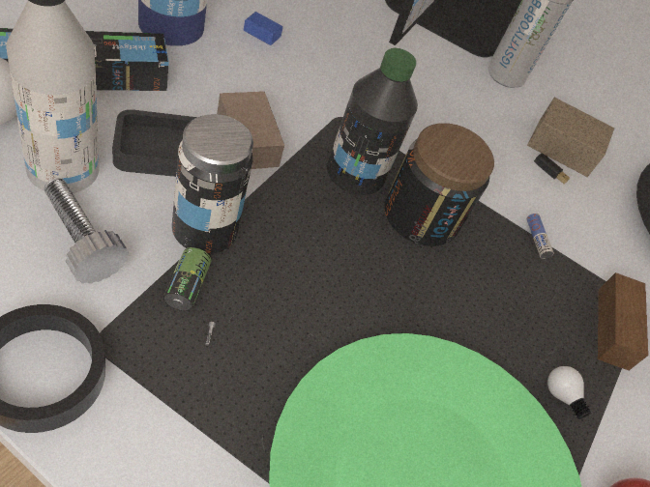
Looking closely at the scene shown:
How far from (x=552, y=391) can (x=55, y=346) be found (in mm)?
423

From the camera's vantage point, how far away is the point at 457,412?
0.591 meters

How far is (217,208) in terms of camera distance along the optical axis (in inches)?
22.66

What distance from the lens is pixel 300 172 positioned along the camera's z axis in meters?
0.720

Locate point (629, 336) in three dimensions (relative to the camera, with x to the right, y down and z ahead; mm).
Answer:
(283, 87, 647)

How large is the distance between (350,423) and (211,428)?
0.111 meters

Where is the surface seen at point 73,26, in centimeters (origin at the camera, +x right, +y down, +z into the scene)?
(-19.1, -16.5, 52.7)

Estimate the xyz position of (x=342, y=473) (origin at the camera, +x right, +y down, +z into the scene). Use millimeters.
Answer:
(14, 178, 536)

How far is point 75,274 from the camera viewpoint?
56.6 cm

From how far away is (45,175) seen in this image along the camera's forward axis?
619 millimetres

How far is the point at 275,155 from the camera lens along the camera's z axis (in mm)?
703

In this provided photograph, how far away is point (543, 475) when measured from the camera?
22.22 inches

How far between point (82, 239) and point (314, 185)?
0.246 metres

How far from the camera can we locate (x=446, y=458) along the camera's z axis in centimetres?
56.3

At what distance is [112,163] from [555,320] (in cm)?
45.8

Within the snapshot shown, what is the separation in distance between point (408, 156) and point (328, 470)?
0.959 ft

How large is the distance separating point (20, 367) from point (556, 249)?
0.532 metres

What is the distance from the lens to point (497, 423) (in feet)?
1.928
